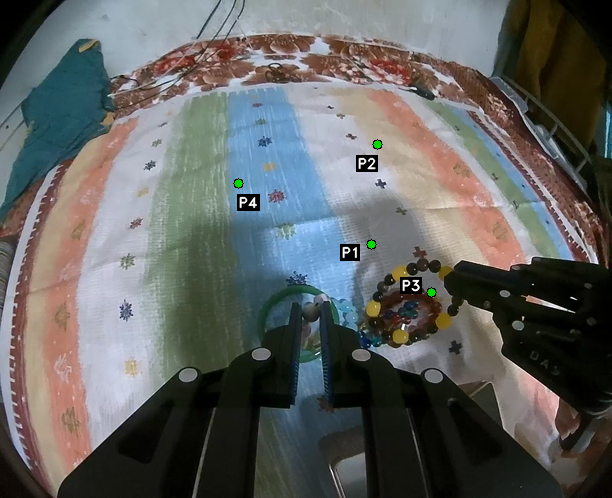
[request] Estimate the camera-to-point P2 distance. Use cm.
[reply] 35.0 centimetres
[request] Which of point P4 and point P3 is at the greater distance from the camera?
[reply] point P4
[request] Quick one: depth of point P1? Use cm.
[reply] 25.1 centimetres
